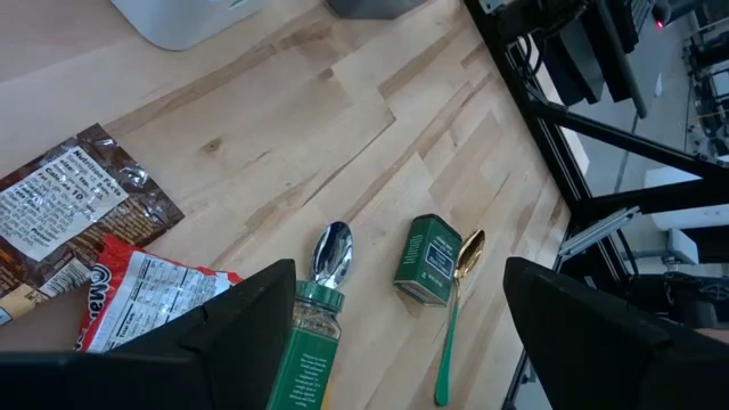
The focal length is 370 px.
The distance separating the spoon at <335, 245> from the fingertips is 213mm.
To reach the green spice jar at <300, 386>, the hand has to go left.
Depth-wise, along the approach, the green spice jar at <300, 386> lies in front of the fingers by 99mm.
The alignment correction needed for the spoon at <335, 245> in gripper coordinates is 39mm left and 83mm down.
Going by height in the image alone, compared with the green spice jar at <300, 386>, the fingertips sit higher.
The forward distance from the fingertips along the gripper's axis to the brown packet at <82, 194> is 111mm.
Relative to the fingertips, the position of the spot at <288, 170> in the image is higher.
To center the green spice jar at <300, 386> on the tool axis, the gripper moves 57mm left and 146mm down.
